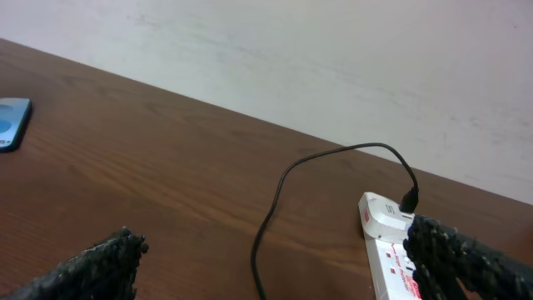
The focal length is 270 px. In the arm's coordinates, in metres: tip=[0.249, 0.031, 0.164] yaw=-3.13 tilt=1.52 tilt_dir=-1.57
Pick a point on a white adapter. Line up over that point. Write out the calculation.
White adapter: at (386, 222)
Where the gripper would land: below the image
Offset right in the image ≈ 0.174 m
Offset up in the image ≈ 0.175 m
Image right, in the arm's axes = (cos(yaw), sin(yaw)) = (cos(-3.13), sin(-3.13)) = (-1.000, -0.012)
Image up, in the arm's axes = (-sin(yaw), cos(yaw)) = (0.012, -1.000)
Move = offset right × image right + offset up × image up = 0.174 × (-1.000, -0.012) + 0.175 × (0.012, -1.000) = (-0.172, -0.177) m
New position = tip + move = (0.249, 0.031) + (-0.172, -0.177) = (0.077, -0.146) m
Distance to move = √((-0.172)² + (-0.177)²) = 0.247 m
Already lined up (within 0.02 m)? 0.247 ≥ 0.02, so no
